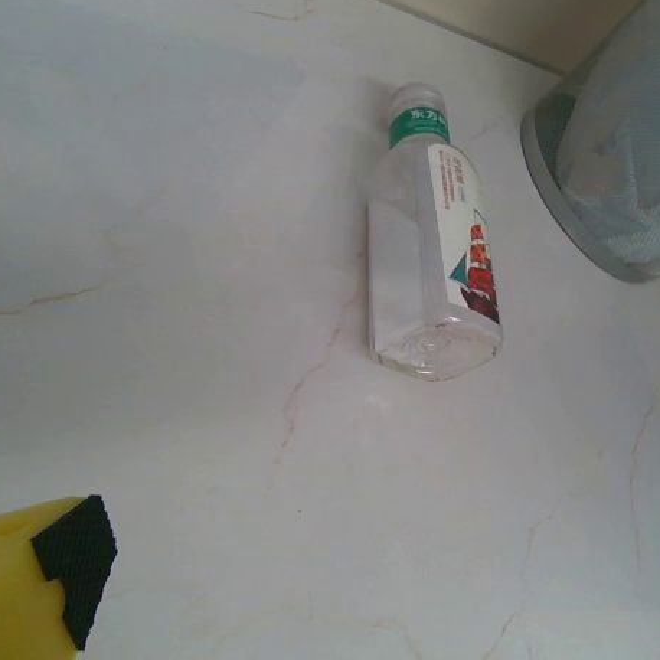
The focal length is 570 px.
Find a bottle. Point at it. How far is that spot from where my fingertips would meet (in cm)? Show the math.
Where the fingertips would meet: pixel (386, 524), depth: about 9.4 cm
Bottle: pixel (435, 329), depth: about 27.3 cm
Forward = object depth - fingertip depth = 27.3 - 9.4 = 17.9 cm
Right of the fingertips: about 2.7 cm
Down from the fingertips: about -2.7 cm
Distance = sqrt(forward^2 + right^2 + down^2) = sqrt(17.9^2 + 2.7^2 + (-2.7)^2) = 18.3 cm
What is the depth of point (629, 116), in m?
0.435
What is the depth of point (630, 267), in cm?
51.6
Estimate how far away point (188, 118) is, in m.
0.312
